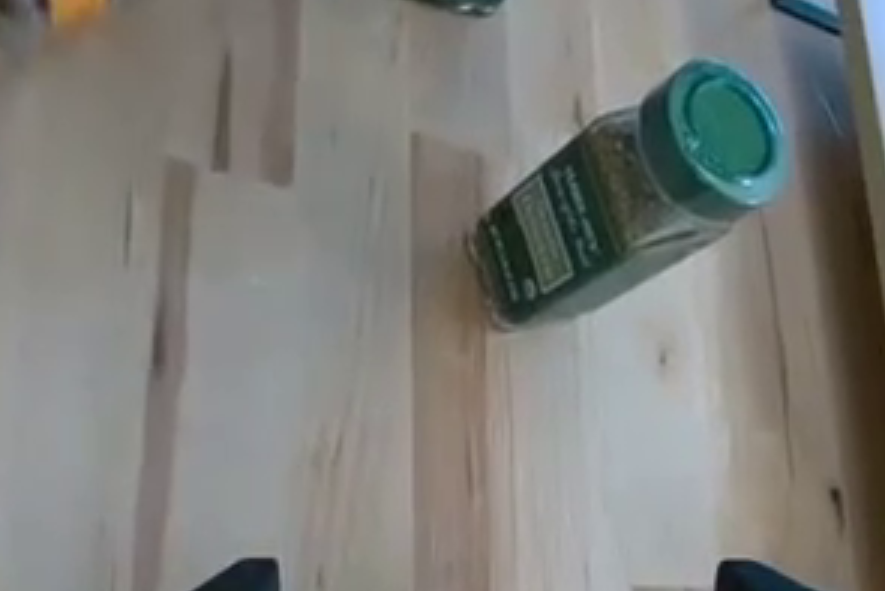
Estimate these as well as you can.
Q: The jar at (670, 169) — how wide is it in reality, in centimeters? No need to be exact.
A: about 5 cm
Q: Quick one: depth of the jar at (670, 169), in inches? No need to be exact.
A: about 11 in
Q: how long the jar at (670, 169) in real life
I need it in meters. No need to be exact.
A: about 0.11 m
